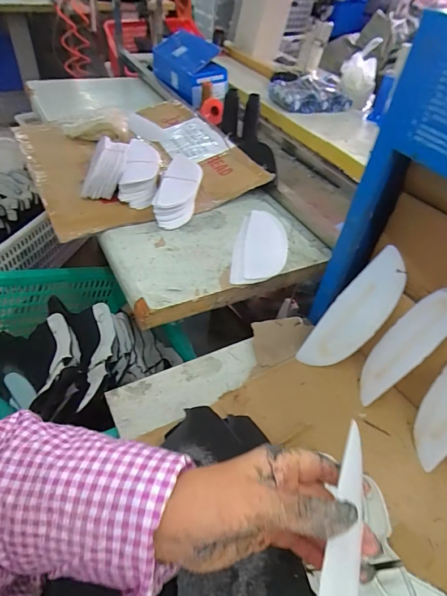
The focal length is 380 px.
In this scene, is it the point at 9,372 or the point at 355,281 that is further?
the point at 9,372

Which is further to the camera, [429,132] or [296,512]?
[429,132]

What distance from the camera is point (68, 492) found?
0.25 m

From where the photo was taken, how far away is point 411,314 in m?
0.55

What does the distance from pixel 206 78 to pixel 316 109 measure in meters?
0.36

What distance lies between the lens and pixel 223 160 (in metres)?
0.94

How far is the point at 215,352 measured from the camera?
2.033ft

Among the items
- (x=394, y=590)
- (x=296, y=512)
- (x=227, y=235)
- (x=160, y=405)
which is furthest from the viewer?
(x=227, y=235)

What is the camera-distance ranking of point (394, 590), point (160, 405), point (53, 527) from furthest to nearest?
point (160, 405) > point (394, 590) > point (53, 527)

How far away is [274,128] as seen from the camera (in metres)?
1.14

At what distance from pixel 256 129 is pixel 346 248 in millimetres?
678

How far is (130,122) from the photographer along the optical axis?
1.11 meters

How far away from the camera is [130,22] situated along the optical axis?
7.539ft

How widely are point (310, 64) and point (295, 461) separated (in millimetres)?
1494

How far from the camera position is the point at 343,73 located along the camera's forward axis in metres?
1.19

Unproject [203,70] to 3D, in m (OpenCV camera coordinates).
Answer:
(-0.062, -0.701, 1.164)

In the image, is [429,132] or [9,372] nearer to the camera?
[429,132]

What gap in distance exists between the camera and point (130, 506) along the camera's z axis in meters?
0.23

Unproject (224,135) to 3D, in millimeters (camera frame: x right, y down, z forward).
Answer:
(4, -432, 1009)

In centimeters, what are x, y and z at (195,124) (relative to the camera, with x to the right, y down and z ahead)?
(-7.9, -49.0, 106.6)

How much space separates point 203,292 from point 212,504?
1.405ft

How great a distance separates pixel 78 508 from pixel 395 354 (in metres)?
0.47

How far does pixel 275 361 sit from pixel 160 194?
412mm
